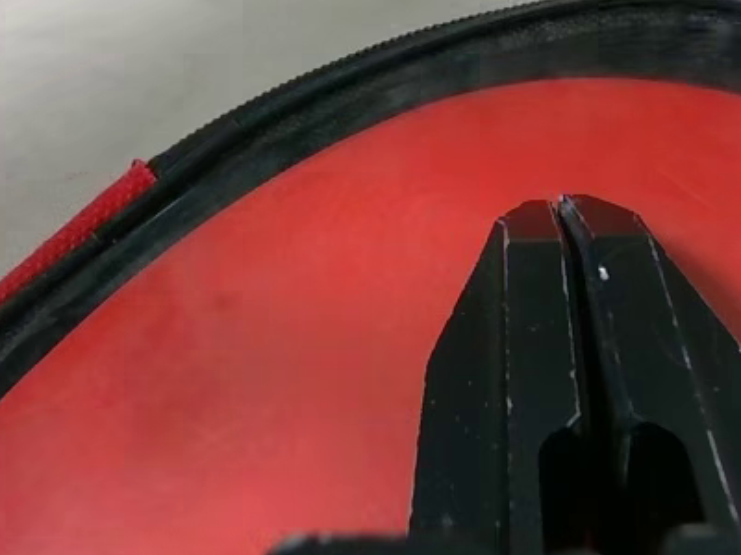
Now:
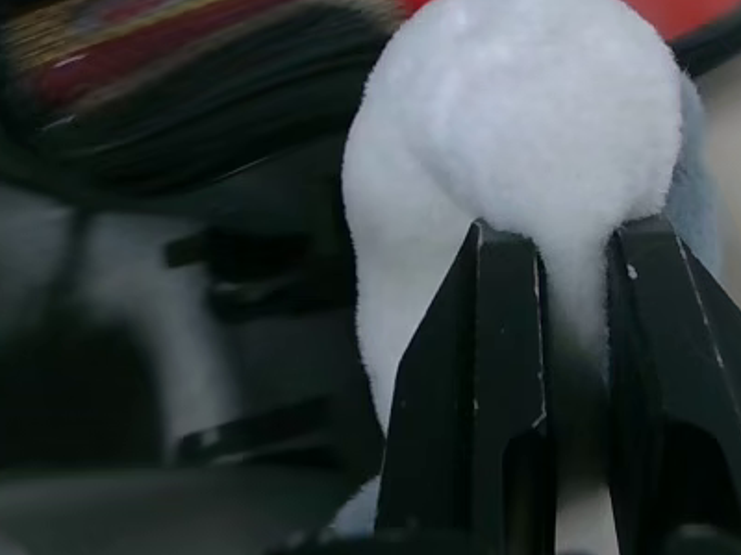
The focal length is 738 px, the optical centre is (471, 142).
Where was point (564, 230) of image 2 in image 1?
moved
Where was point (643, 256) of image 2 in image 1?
on the gripper
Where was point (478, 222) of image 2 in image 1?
on the gripper
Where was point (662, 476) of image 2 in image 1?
on the gripper
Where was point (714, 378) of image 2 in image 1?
on the gripper
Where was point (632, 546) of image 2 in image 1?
on the gripper
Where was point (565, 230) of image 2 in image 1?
moved
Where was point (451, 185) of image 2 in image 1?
moved
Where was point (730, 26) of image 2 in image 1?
out of view
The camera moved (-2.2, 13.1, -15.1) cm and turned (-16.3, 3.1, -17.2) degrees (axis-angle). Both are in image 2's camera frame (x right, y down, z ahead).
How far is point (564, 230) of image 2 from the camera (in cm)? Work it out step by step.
In image 1: it moved, so can't triangulate
Depth by eye ≈ 8.4 cm
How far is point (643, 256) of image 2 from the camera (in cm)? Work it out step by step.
In image 1: it moves with the camera, so can't triangulate
Depth by eye ≈ 7.8 cm
